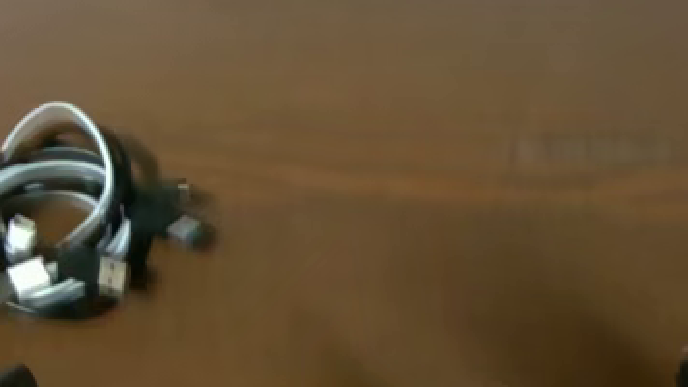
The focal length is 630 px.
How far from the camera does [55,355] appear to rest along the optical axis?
10.01 inches

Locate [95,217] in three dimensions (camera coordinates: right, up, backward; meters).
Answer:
(-0.113, -0.011, -0.284)

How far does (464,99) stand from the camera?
0.353 meters

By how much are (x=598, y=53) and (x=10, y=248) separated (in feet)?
1.090

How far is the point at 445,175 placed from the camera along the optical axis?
1.020 feet

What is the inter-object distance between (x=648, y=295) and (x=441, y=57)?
0.192 m

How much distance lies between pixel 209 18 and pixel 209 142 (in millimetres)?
137

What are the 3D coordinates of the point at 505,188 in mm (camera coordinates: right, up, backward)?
(77, 2, -301)

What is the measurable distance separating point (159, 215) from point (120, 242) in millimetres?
21

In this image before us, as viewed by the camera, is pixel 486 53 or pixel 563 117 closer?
pixel 563 117

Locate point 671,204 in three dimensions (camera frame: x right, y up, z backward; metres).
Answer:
(0.150, -0.005, -0.286)

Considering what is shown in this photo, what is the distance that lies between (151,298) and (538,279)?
16.5 cm

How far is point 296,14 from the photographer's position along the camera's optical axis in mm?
436

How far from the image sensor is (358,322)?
254 millimetres

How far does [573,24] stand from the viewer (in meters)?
0.400

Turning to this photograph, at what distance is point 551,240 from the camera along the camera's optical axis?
0.908 ft

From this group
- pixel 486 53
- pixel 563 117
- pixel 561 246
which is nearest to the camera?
pixel 561 246

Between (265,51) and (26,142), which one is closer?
(26,142)

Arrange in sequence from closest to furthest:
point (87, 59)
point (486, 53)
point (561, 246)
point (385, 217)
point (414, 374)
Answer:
point (414, 374)
point (561, 246)
point (385, 217)
point (486, 53)
point (87, 59)

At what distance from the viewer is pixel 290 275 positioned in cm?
27.4

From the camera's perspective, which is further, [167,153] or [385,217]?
[167,153]

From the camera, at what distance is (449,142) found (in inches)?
12.94

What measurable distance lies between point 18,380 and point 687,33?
1.344ft
